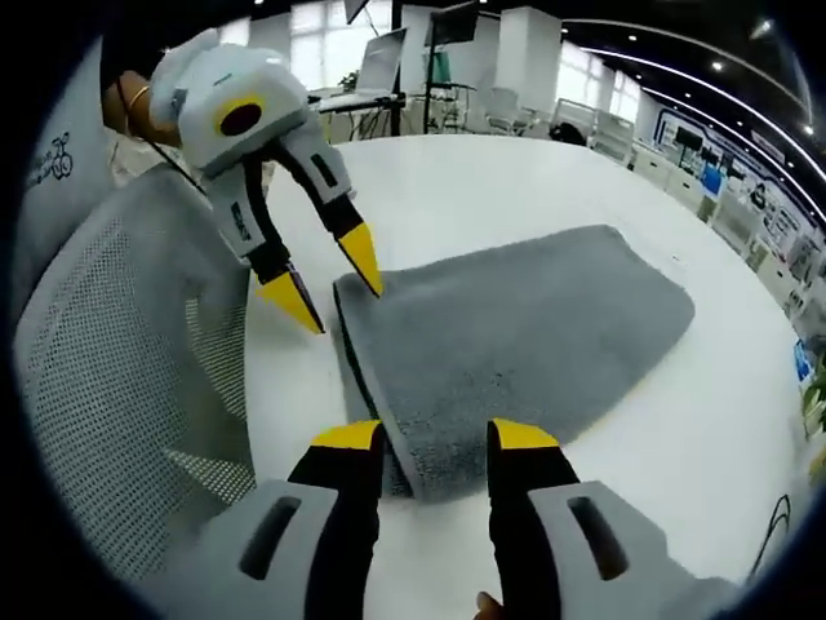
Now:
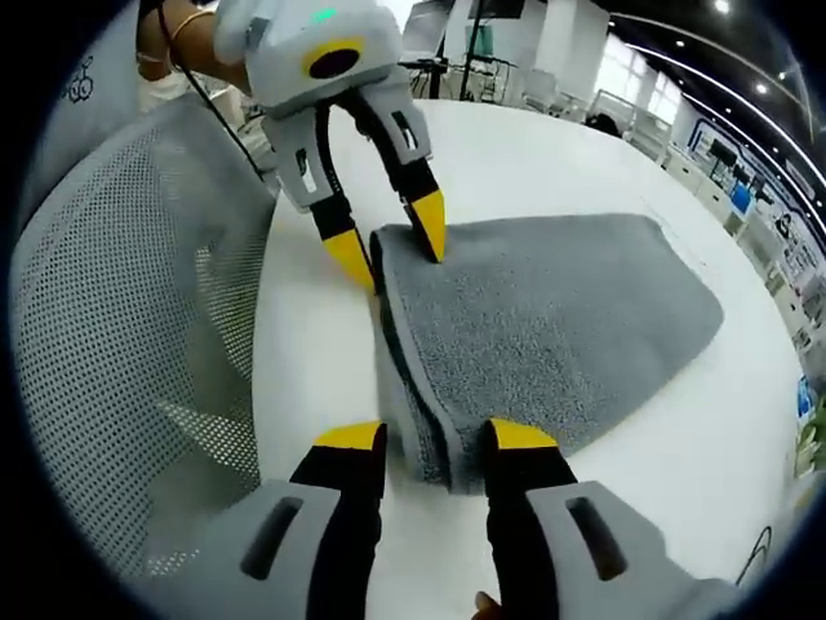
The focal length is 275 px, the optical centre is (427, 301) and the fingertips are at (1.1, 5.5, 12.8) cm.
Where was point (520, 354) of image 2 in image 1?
[475, 380]
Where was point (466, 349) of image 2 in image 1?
[422, 380]
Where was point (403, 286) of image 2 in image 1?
[362, 330]
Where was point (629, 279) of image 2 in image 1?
[585, 295]
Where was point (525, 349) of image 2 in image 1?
[480, 374]
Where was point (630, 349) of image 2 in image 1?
[592, 359]
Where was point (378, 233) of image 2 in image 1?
[337, 283]
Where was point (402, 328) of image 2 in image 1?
[364, 367]
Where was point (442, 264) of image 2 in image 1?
[387, 300]
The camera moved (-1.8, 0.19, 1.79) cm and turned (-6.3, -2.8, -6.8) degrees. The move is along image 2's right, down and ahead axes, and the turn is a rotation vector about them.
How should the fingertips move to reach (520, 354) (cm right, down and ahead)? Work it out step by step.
In image 1: (475, 380)
Lens distortion: too large to triangulate
Estimated depth ≈ 14.4 cm
Right of the camera ≈ 5.2 cm
Down from the camera ≈ 2.9 cm
From the fingertips = (right, down, depth) − fingertips = (5.2, 2.9, 14.4) − (1.1, 5.5, 12.8) = (4.1, -2.6, 1.6) cm
Between the fingers? no
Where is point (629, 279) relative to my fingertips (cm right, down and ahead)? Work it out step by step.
In image 1: (585, 295)
Lens distortion: too large to triangulate
Estimated depth ≈ 18.7 cm
Right of the camera ≈ 17.2 cm
Down from the camera ≈ -1.9 cm
From the fingertips = (right, down, depth) − fingertips = (17.2, -1.9, 18.7) − (1.1, 5.5, 12.8) = (16.1, -7.4, 5.9) cm
Between the fingers? no
